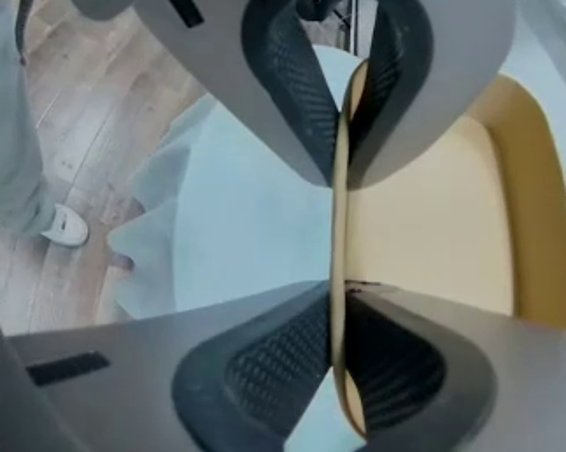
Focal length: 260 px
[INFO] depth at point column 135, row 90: 92.8 cm
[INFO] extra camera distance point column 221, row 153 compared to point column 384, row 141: 23.0 cm
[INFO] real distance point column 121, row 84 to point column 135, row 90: 6.1 cm
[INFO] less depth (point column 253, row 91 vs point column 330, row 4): point column 253, row 91
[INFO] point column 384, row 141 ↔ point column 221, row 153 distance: 26.5 cm
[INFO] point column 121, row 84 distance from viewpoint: 90.5 cm
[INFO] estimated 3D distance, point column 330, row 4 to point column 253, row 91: 140.9 cm
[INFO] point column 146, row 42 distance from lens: 94.2 cm
